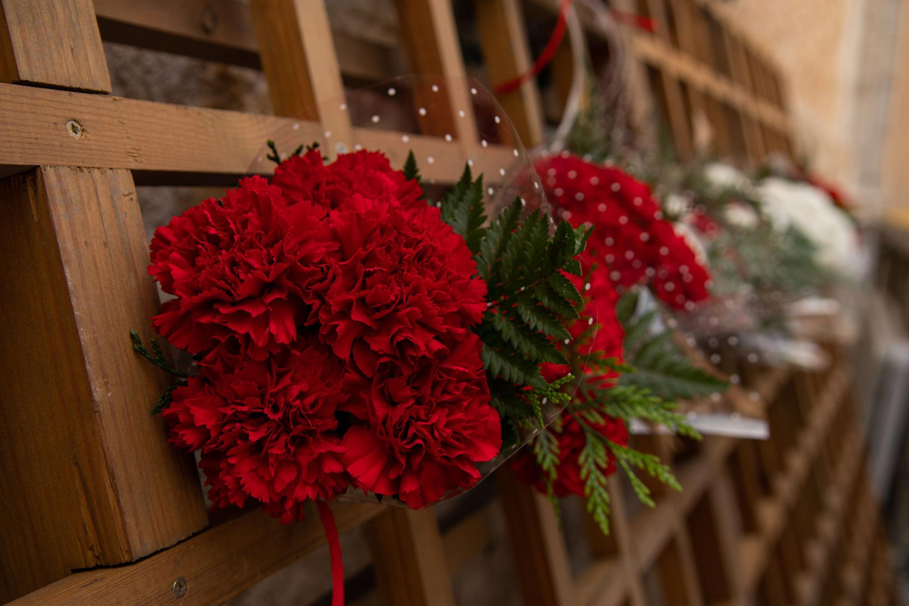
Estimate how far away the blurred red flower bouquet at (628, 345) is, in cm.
63.6
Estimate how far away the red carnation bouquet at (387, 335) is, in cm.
40.2
